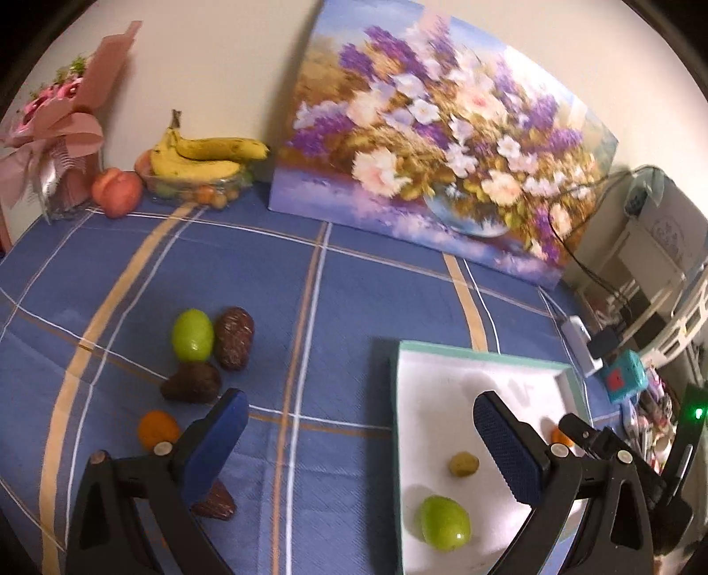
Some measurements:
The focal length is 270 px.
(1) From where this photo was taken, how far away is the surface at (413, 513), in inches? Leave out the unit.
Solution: 6.9
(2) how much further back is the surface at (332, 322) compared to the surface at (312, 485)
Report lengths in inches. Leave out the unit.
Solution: 4.1
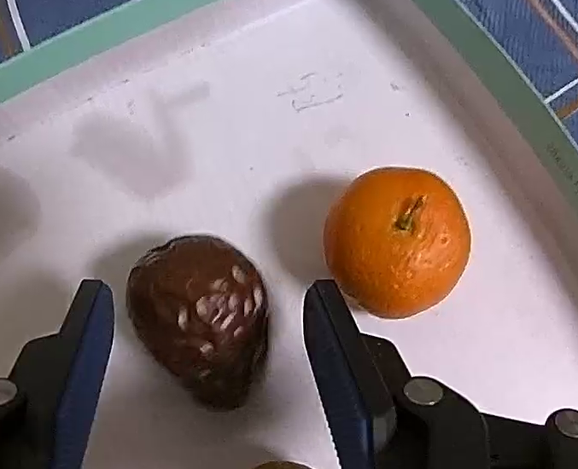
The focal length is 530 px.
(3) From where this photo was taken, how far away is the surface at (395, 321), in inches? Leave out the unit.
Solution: 5.9
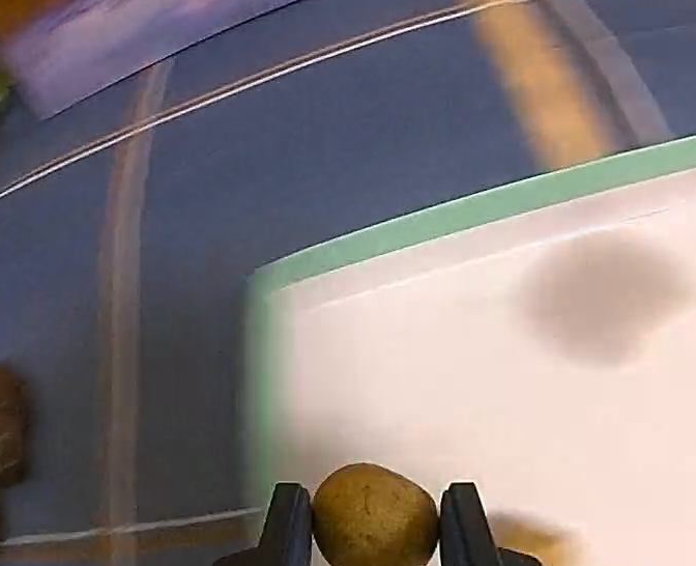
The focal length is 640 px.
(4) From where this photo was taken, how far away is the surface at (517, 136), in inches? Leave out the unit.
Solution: 9.8
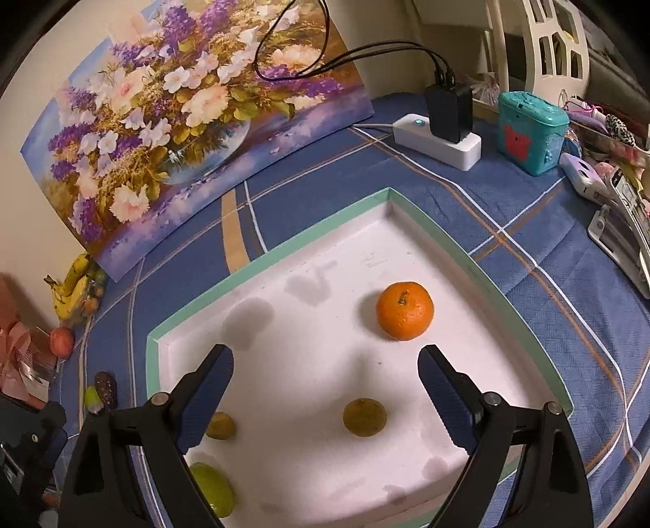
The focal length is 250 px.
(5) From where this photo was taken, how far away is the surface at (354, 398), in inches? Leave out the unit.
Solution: 6.2
